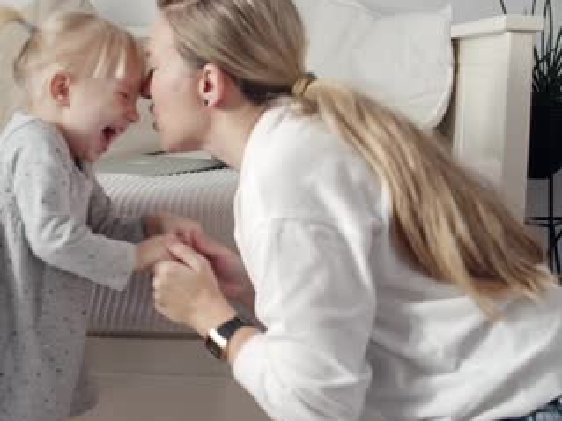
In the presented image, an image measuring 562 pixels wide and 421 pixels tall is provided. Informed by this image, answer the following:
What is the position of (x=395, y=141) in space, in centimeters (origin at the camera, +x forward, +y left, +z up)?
(103, -12, 7)

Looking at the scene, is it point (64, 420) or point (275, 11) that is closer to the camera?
point (275, 11)

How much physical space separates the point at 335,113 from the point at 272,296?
214mm

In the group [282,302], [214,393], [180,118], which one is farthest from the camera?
[214,393]

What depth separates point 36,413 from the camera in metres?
1.27

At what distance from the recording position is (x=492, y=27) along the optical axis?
66.0 inches

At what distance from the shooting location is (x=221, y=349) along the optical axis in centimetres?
108

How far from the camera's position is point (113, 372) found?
147cm

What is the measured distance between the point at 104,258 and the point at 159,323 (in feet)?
0.84

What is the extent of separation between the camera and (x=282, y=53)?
1.11 meters

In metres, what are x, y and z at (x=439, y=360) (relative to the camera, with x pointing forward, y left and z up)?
(1.05, -0.16, -0.15)

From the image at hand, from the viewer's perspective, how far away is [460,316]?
3.42ft

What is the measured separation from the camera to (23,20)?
4.21ft

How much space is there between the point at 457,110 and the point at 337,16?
452 mm

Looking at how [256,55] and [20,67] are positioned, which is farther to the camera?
[20,67]

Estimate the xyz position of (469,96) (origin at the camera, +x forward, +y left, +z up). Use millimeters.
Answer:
(1845, -336, 206)

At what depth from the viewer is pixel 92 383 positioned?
143 centimetres

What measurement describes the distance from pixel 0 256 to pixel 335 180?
49 cm

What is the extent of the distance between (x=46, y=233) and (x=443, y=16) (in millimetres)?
1070

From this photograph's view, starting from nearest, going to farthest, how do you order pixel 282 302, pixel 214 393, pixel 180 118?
pixel 282 302 → pixel 180 118 → pixel 214 393

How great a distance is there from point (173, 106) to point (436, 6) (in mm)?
1445

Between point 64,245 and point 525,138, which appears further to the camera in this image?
point 525,138

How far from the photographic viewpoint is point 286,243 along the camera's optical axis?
0.95m
